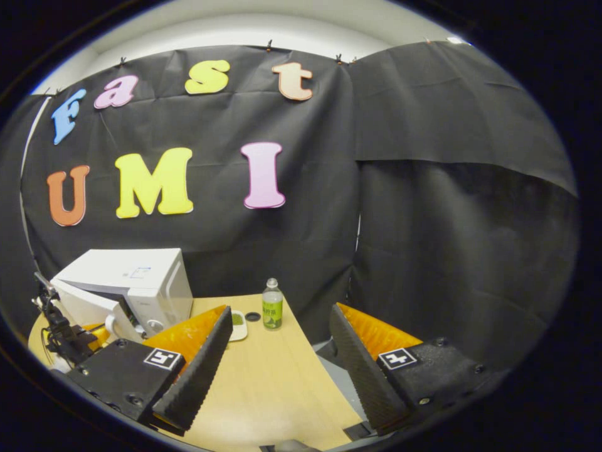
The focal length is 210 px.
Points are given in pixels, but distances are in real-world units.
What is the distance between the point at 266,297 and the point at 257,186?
488 millimetres

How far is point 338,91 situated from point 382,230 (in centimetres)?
80.9

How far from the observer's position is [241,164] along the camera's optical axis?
748 millimetres

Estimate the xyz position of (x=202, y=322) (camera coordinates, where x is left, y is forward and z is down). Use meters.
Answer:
(0.062, 0.104, 0.071)

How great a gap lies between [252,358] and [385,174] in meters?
0.887

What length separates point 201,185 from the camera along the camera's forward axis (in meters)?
0.708

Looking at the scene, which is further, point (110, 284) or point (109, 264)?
point (109, 264)

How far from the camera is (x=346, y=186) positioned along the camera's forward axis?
900mm

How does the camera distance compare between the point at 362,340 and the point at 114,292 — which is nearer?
the point at 362,340

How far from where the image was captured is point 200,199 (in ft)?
2.347

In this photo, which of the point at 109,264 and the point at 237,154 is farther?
the point at 237,154

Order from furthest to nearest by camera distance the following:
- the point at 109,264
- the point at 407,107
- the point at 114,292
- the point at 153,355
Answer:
the point at 407,107
the point at 109,264
the point at 114,292
the point at 153,355

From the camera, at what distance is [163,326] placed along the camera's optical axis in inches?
13.92

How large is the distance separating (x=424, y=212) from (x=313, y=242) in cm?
50.9

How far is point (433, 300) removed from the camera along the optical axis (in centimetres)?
58.6

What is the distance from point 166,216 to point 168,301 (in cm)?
42.2

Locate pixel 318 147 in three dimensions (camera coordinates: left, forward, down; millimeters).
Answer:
(-86, 843, -402)

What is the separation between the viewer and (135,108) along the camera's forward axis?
483 mm

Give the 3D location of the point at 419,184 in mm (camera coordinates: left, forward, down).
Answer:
(-441, 631, -173)

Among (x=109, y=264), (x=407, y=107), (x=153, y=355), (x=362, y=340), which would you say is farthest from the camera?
(x=407, y=107)

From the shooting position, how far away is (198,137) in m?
0.666

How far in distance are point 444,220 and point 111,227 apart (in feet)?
4.174

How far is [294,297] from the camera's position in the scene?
0.954 m
